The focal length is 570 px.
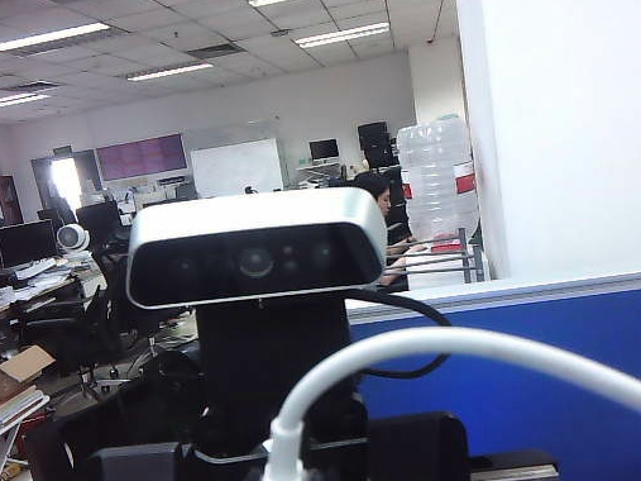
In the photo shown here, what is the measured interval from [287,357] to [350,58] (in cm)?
684.9

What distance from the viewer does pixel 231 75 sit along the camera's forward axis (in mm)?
6562

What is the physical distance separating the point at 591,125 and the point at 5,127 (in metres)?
7.13

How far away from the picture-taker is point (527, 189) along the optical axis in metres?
1.57

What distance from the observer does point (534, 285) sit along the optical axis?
1.975ft

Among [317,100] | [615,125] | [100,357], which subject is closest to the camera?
[615,125]

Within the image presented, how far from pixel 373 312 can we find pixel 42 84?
6895 mm

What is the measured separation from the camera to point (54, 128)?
22.485 feet

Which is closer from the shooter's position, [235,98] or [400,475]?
[400,475]

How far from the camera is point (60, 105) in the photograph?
6.66m

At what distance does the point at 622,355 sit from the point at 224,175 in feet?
20.41

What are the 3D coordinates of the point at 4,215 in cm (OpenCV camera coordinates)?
(-362.4, -27.9, 675.8)

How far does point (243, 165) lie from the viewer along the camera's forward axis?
655.2cm

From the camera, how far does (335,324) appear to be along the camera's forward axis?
0.20m

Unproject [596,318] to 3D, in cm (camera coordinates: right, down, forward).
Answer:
(28.8, 8.1, 59.2)

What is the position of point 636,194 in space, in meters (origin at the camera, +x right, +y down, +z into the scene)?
(0.846, -0.123, 1.528)

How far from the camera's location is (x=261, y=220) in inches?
6.50

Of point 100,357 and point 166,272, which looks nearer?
point 166,272

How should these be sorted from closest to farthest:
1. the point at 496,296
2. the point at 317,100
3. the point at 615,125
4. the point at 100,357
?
the point at 496,296 → the point at 615,125 → the point at 100,357 → the point at 317,100

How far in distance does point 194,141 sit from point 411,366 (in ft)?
21.25

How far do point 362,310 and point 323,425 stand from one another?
0.44 metres

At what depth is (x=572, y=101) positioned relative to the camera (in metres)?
1.52

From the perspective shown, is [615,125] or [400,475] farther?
[615,125]
